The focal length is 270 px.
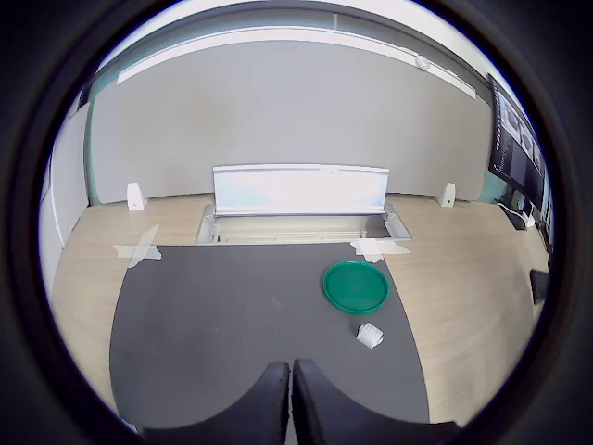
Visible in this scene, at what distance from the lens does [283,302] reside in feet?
0.987

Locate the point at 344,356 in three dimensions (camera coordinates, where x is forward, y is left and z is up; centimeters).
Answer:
(24.5, -4.8, -13.5)

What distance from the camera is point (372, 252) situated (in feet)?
1.246

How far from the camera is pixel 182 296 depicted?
11.42 inches

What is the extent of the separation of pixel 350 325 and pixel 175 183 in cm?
38.1

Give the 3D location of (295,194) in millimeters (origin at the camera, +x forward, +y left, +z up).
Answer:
(458, 7, 62)

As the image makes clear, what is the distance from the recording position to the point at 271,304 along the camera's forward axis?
29.7 cm

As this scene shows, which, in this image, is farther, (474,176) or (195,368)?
(474,176)

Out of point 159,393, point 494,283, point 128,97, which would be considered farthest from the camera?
point 494,283

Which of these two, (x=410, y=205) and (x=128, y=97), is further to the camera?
(x=410, y=205)

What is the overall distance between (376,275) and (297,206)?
200 mm

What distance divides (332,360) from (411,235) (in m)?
0.273

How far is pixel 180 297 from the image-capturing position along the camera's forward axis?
0.944 feet

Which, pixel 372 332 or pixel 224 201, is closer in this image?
pixel 372 332

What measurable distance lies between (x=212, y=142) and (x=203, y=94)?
95mm

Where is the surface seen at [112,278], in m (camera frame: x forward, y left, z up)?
(0.285, 0.294, -0.077)

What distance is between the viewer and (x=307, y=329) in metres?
0.273

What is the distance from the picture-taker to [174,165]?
0.408 metres

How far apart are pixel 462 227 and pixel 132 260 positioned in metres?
0.637

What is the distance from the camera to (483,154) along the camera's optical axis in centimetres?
44.6

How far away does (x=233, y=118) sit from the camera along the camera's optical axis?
0.374 metres

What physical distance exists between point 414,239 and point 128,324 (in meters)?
0.469

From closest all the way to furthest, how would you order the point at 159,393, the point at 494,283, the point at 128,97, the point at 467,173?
the point at 159,393 < the point at 128,97 < the point at 494,283 < the point at 467,173
